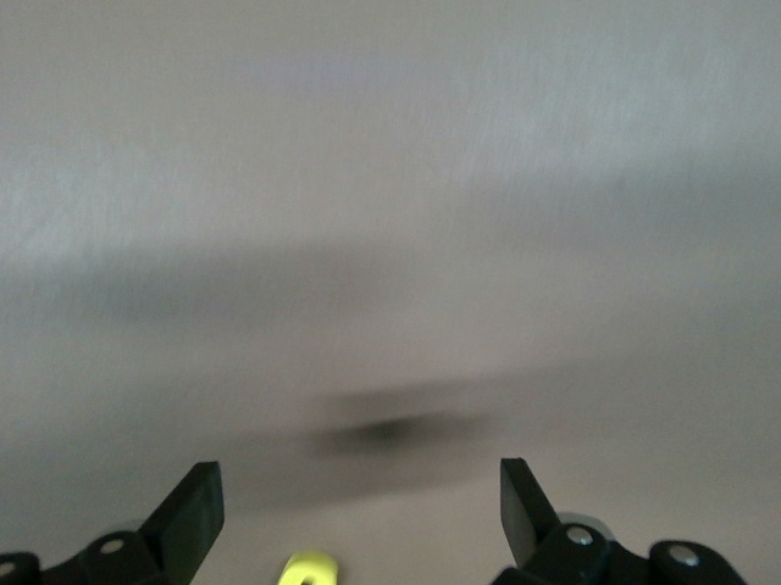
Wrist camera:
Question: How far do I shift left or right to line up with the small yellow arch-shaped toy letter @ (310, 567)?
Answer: 2.5 cm to the left

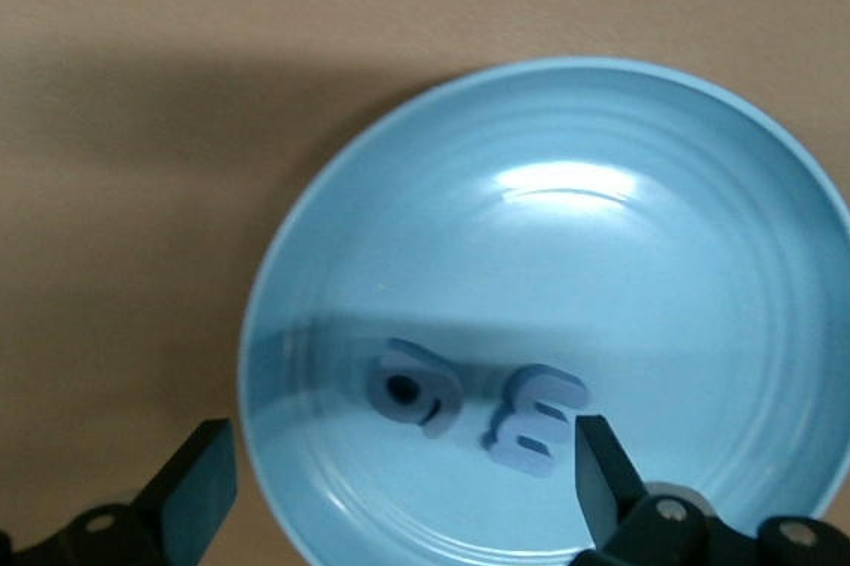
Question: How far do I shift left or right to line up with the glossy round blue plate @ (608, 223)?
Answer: 6.4 cm to the right

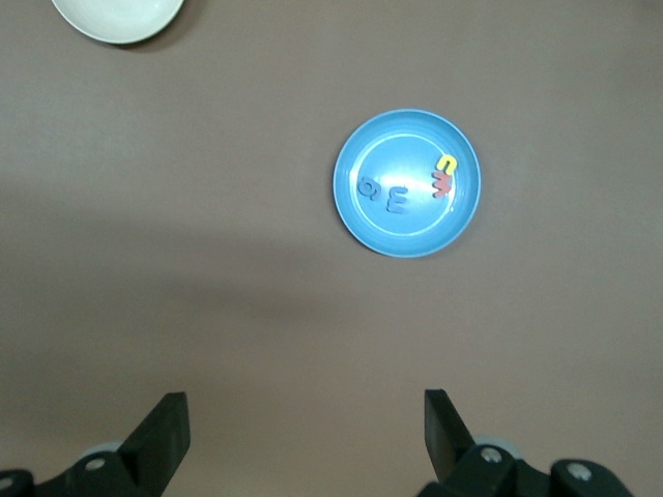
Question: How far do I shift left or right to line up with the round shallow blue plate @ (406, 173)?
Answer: 11.4 cm to the right

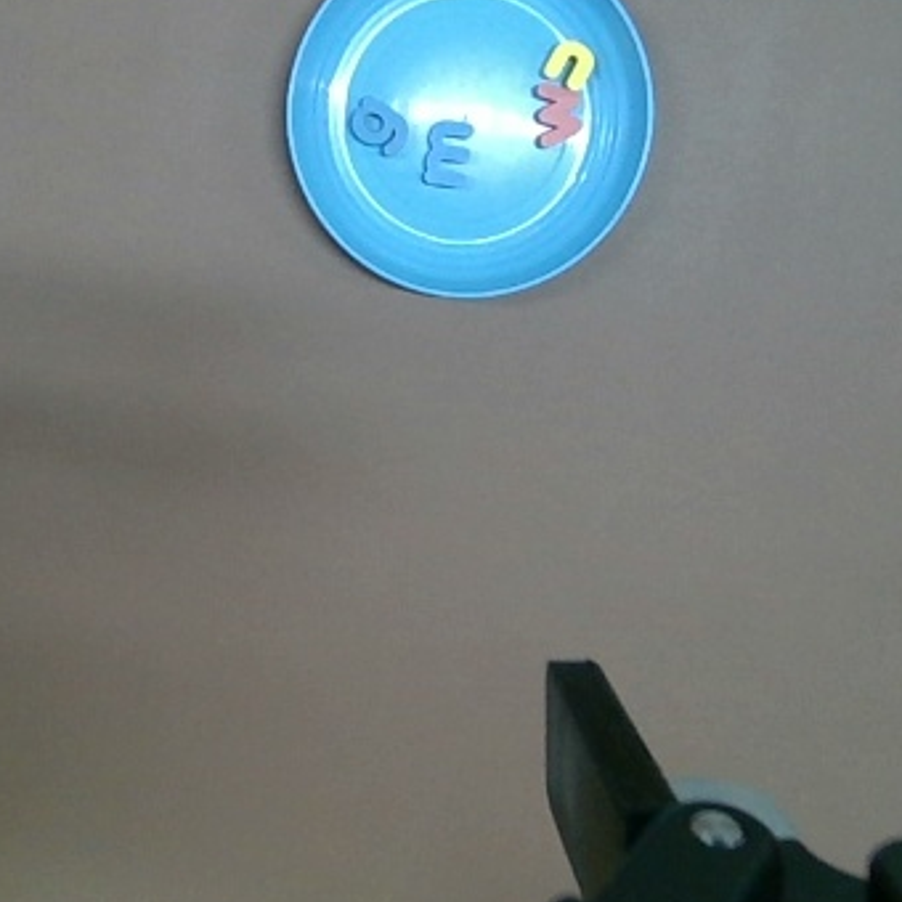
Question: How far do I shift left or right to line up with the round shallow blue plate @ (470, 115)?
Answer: 10.1 cm to the right

